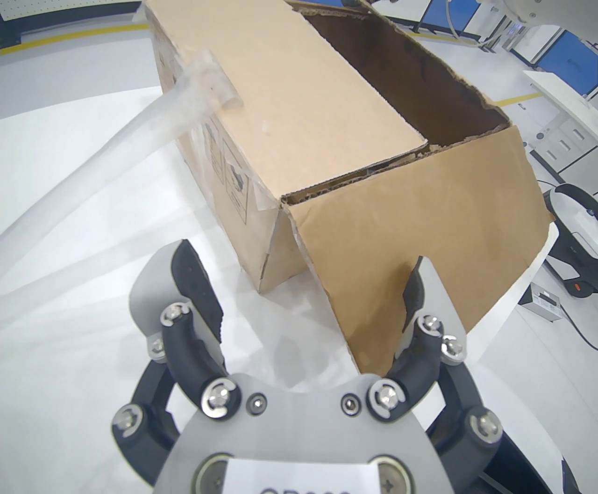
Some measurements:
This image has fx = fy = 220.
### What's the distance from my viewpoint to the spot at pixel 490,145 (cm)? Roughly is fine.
Measured from the camera, the spot at pixel 490,145 is 18 centimetres away.

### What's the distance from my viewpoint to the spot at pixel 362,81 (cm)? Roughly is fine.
Measured from the camera, the spot at pixel 362,81 is 16 centimetres away.

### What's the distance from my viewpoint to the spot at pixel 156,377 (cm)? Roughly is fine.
Measured from the camera, the spot at pixel 156,377 is 7 centimetres away.

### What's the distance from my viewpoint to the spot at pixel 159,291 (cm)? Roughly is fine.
Measured from the camera, the spot at pixel 159,291 is 8 centimetres away.

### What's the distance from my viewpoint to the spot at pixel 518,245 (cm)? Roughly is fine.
Measured from the camera, the spot at pixel 518,245 is 19 centimetres away.

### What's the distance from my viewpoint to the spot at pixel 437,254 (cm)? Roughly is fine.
Measured from the camera, the spot at pixel 437,254 is 14 centimetres away.

